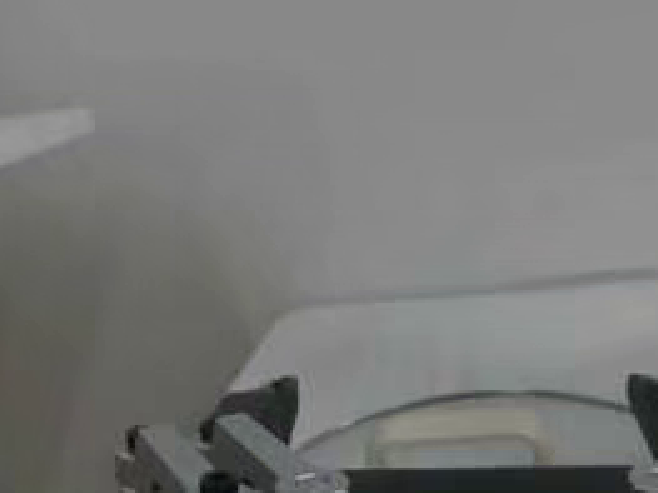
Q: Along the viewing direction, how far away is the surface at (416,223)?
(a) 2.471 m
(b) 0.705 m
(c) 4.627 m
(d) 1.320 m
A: (b)
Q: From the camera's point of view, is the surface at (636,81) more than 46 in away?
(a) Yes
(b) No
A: (b)
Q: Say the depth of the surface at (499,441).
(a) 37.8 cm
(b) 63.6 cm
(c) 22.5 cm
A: (a)
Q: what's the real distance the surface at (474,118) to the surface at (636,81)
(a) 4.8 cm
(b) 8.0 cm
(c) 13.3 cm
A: (c)
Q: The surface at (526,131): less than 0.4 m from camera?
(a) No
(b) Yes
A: (a)
